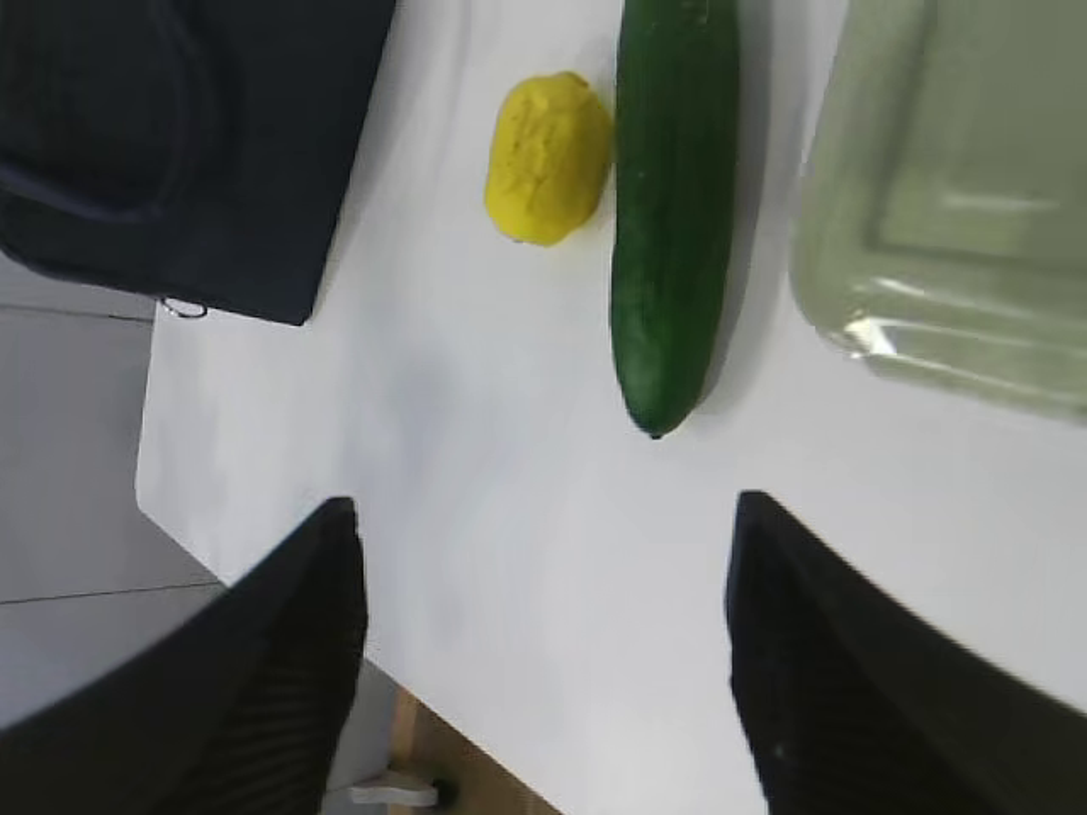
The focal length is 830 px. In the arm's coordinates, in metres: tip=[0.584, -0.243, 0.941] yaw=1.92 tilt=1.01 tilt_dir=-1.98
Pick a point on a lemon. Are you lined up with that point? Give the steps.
Lemon: at (552, 134)
Spot straight below the gripper: (983, 541)
Error right in the picture ≈ -0.131 m
Error up in the picture ≈ 0.160 m
Picture right, in the arm's axes = (cos(yaw), sin(yaw)) = (cos(1.92), sin(1.92)) = (-0.342, 0.940)
Picture up, in the arm's axes = (-sin(yaw), cos(yaw)) = (-0.940, -0.342)
Move = error right * picture right + error up * picture up = -0.131 * (-0.342, 0.940) + 0.160 * (-0.940, -0.342) = (-0.106, -0.178) m
Target = tip + move = (0.584, -0.243) + (-0.106, -0.178) = (0.478, -0.421) m
Distance to move = sqrt((-0.106)^2 + (-0.178)^2) = 0.207 m
Lined up (within 0.02 m)? 0.207 >= 0.02, so no
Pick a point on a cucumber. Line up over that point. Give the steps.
Cucumber: at (676, 101)
Spot straight below the gripper: (983, 541)
Error right in the picture ≈ -0.067 m
Error up in the picture ≈ 0.146 m
Picture right, in the arm's axes = (cos(yaw), sin(yaw)) = (cos(1.92), sin(1.92)) = (-0.342, 0.940)
Picture up, in the arm's axes = (-sin(yaw), cos(yaw)) = (-0.940, -0.342)
Move = error right * picture right + error up * picture up = -0.067 * (-0.342, 0.940) + 0.146 * (-0.940, -0.342) = (-0.114, -0.113) m
Target = tip + move = (0.584, -0.243) + (-0.114, -0.113) = (0.470, -0.356) m
Distance to move = sqrt((-0.114)^2 + (-0.113)^2) = 0.161 m
Lined up before the move (within 0.02 m)? 0.161 >= 0.02, so no
